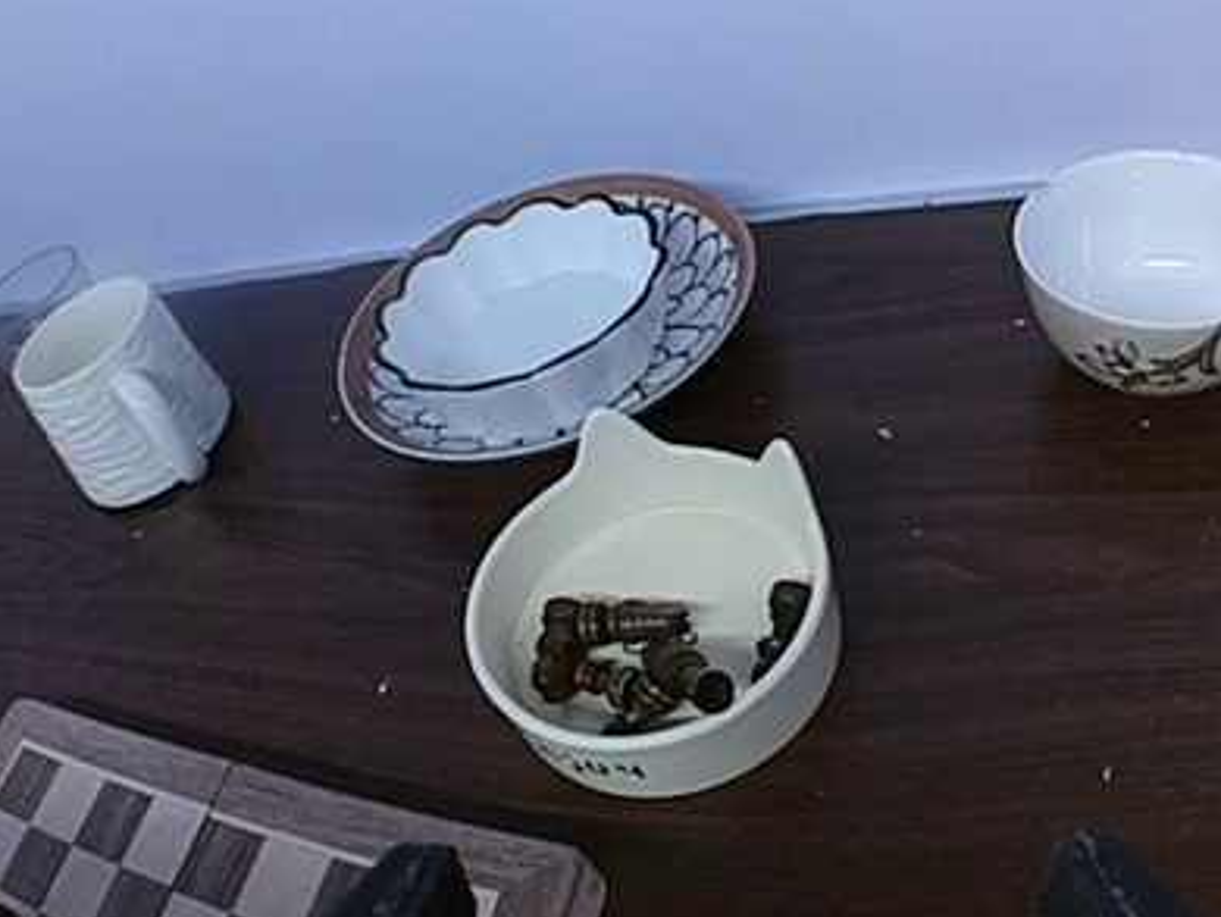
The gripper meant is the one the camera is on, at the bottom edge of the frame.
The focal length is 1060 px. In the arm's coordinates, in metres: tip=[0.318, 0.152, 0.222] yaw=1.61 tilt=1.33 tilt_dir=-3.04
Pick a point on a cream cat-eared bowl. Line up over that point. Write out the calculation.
Cream cat-eared bowl: pixel (652, 605)
Spot straight below the gripper: below the picture
Error right in the picture ≈ -0.081 m
Error up in the picture ≈ 0.190 m
Picture right, in the arm's axes = (cos(yaw), sin(yaw)) = (cos(1.61), sin(1.61)) = (-0.039, 0.999)
Picture up, in the arm's axes = (-sin(yaw), cos(yaw)) = (-0.999, -0.039)
Move = error right · picture right + error up · picture up = -0.081 · (-0.039, 0.999) + 0.190 · (-0.999, -0.039) = (-0.187, -0.088) m
New position = tip + move = (0.318, 0.152) + (-0.187, -0.088) = (0.131, 0.064) m
Length of the move = √((-0.187)² + (-0.088)²) = 0.207 m
Lined up to begin with (within 0.02 m)? 0.207 ≥ 0.02, so no
